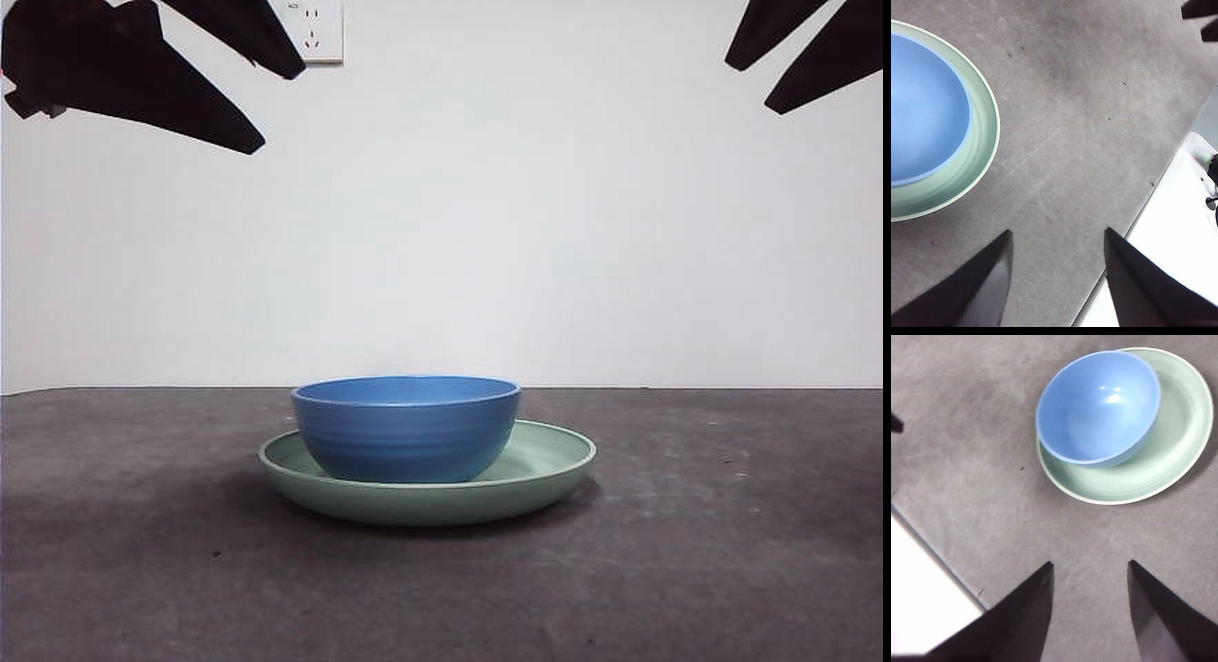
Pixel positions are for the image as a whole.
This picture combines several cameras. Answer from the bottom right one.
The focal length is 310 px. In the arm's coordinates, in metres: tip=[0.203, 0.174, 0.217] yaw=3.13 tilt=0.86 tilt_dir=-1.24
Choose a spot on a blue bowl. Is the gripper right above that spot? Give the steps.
Blue bowl: pixel (1099, 406)
Where the gripper would land: (1162, 609)
Error right in the picture ≈ -0.052 m
Error up in the picture ≈ 0.233 m
Picture right, in the arm's axes = (cos(yaw), sin(yaw)) = (cos(3.13), sin(3.13)) = (-1.000, 0.012)
Picture up, in the arm's axes = (-sin(yaw), cos(yaw)) = (-0.012, -1.000)
Move = error right × picture right + error up × picture up = -0.052 × (-1.000, 0.012) + 0.233 × (-0.012, -1.000) = (0.049, -0.234) m
New position = tip + move = (0.203, 0.174) + (0.049, -0.234) = (0.252, -0.060) m
Distance to move = √(0.049² + (-0.234)²) = 0.239 m
Lined up (within 0.02 m)? 0.239 ≥ 0.02, so no
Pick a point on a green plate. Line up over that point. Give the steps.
Green plate: pixel (1176, 437)
Where the gripper would land: (1162, 609)
Error right in the picture ≈ 0.032 m
Error up in the picture ≈ 0.174 m
Picture right, in the arm's axes = (cos(yaw), sin(yaw)) = (cos(3.13), sin(3.13)) = (-1.000, 0.012)
Picture up, in the arm's axes = (-sin(yaw), cos(yaw)) = (-0.012, -1.000)
Move = error right × picture right + error up × picture up = 0.032 × (-1.000, 0.012) + 0.174 × (-0.012, -1.000) = (-0.034, -0.174) m
New position = tip + move = (0.203, 0.174) + (-0.034, -0.174) = (0.169, 0.000) m
Distance to move = √((-0.034)² + (-0.174)²) = 0.177 m
Already lined up (within 0.02 m)? 0.177 ≥ 0.02, so no
